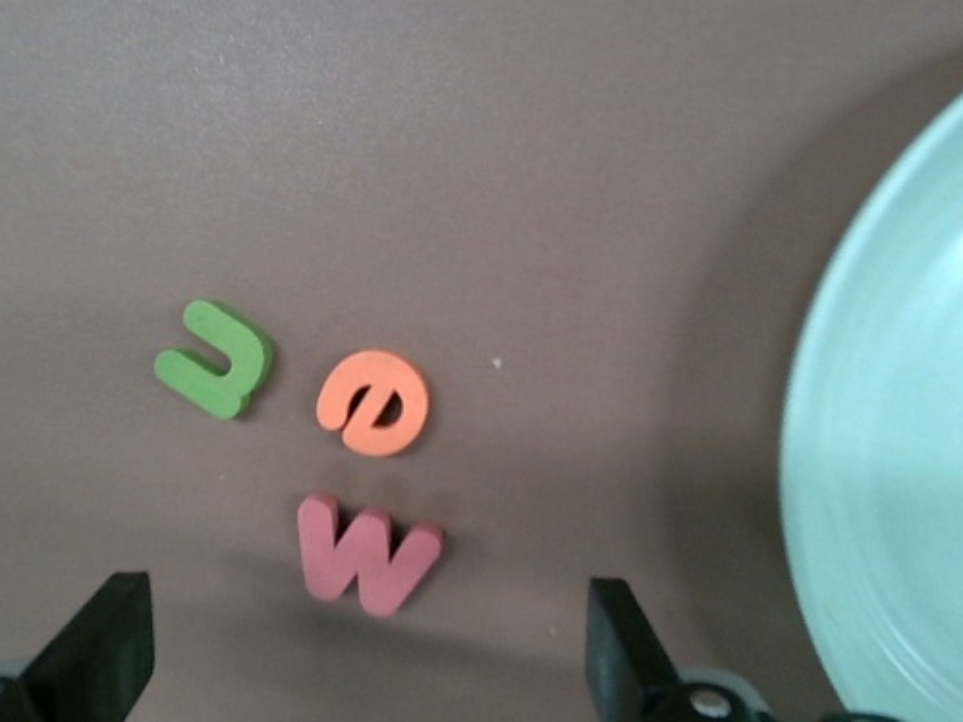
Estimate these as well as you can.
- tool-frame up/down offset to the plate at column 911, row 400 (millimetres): 41 up
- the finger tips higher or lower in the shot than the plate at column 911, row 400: lower
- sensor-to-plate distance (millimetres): 170
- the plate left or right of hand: right
